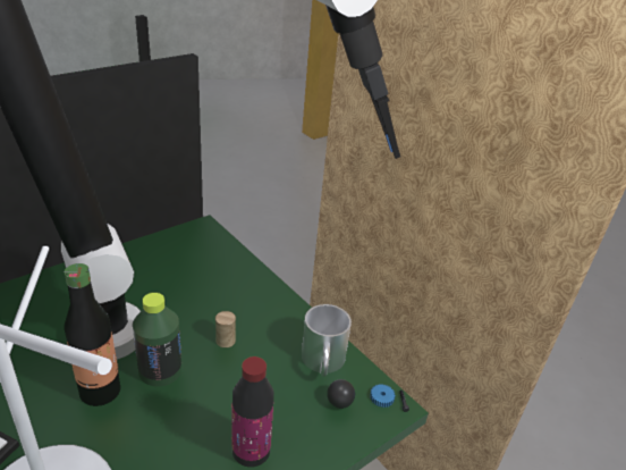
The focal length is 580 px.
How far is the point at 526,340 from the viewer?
1132 mm

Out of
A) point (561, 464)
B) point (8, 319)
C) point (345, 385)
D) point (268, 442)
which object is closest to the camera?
point (268, 442)

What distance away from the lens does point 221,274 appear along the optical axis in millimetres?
1121

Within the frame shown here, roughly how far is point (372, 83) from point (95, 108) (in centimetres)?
50.5

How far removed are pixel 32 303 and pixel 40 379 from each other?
0.602 ft

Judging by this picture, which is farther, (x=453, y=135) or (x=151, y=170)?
(x=151, y=170)

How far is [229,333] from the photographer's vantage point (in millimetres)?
948

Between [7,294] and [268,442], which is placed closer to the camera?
[268,442]

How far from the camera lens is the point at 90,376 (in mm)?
810

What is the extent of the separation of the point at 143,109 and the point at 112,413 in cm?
57.3

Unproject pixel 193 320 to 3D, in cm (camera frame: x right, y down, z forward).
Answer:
(-20.9, 14.9, 101.0)

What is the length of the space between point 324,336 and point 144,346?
268 millimetres

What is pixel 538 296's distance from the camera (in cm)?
108.1

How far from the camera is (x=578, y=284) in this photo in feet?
3.328

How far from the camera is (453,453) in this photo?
1.415m

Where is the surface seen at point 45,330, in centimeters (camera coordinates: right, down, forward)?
(-44.6, 16.0, 96.1)

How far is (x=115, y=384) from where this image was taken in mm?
849
